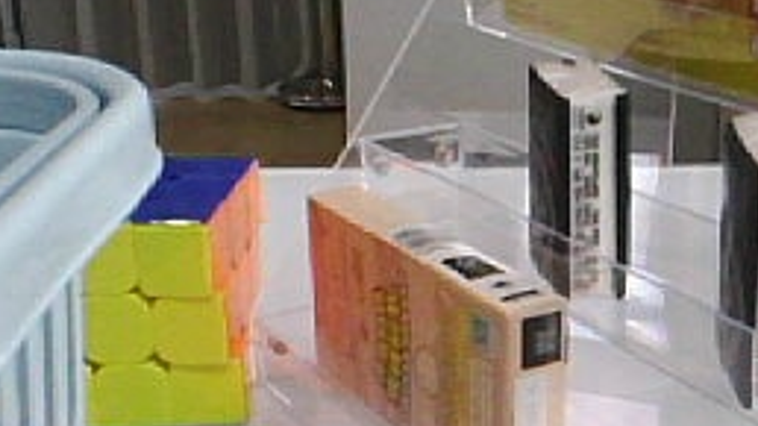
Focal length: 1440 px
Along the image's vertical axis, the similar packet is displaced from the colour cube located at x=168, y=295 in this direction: up.
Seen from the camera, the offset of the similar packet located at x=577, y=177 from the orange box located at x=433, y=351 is 1.9 inches right, 2.3 inches up and 1.2 inches back.
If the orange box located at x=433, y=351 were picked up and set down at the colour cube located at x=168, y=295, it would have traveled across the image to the left.
